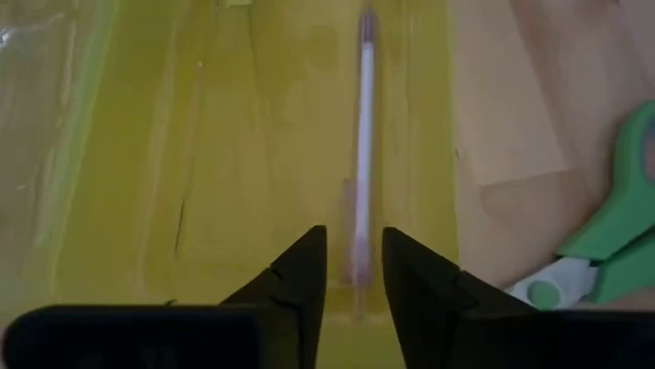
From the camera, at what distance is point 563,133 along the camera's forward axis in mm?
152

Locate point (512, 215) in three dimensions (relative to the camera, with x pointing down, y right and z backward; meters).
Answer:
(0.012, 0.080, -0.144)

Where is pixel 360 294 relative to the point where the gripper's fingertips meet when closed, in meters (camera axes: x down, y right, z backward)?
(0.026, 0.003, -0.029)

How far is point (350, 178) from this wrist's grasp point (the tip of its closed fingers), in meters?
0.05

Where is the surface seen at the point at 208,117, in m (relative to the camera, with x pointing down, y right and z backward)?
(-0.035, -0.061, -0.164)

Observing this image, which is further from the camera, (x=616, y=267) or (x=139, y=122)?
(x=139, y=122)

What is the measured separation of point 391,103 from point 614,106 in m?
0.10

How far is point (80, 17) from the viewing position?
7.18 inches

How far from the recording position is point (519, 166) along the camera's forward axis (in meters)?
0.15

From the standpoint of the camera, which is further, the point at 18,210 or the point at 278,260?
the point at 18,210

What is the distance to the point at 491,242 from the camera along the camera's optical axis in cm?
14.2

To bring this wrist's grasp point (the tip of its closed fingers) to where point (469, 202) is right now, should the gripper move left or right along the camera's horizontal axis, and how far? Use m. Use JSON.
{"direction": "right", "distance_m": 0.051}

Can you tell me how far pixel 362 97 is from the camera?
16.0 centimetres

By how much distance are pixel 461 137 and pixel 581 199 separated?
58mm

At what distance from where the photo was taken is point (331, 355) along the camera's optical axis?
13.4 centimetres

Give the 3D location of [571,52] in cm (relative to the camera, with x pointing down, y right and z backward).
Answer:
(-6.6, 11.8, -16.0)

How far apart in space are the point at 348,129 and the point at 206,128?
70mm

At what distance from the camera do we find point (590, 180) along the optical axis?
146 millimetres

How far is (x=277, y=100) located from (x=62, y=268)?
126 millimetres

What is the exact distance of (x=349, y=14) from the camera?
17.2 centimetres

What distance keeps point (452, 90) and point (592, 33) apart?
0.08m

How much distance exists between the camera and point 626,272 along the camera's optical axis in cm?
13.2

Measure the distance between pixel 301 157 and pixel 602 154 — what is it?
13.7 centimetres

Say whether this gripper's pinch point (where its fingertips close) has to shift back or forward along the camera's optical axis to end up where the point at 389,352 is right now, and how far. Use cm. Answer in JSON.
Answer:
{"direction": "forward", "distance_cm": 2.4}

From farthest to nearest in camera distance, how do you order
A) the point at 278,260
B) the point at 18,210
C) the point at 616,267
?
the point at 18,210
the point at 616,267
the point at 278,260

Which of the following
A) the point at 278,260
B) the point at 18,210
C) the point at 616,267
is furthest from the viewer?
the point at 18,210

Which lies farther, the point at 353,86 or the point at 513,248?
the point at 353,86
